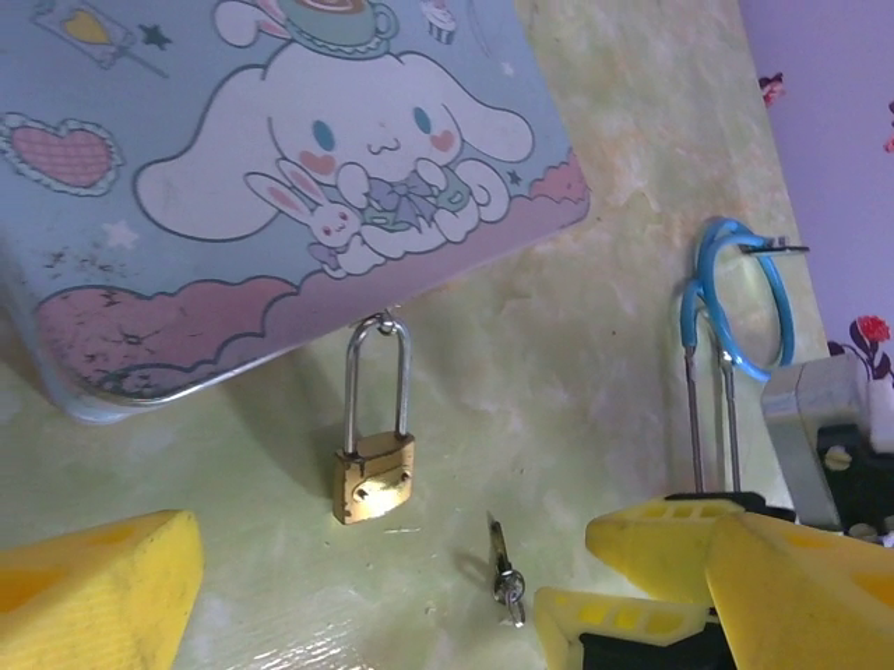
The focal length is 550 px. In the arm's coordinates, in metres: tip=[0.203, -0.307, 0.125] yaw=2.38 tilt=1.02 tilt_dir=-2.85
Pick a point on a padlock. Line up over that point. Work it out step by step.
Padlock: at (373, 466)
Where the gripper would land: (241, 509)
Error right in the picture ≈ 0.036 m
Error up in the picture ≈ 0.015 m
Picture right, in the arm's axes = (cos(yaw), sin(yaw)) = (cos(2.38), sin(2.38)) = (-0.724, 0.690)
Picture up, in the arm's axes = (-sin(yaw), cos(yaw)) = (-0.690, -0.724)
Move = error right · picture right + error up · picture up = 0.036 · (-0.724, 0.690) + 0.015 · (-0.690, -0.724) = (-0.036, 0.014) m
New position = tip + move = (0.203, -0.307) + (-0.036, 0.014) = (0.167, -0.293) m
Distance to move = √((-0.036)² + 0.014²) = 0.039 m
Lined up before the move (within 0.02 m)? 0.039 ≥ 0.02, so no
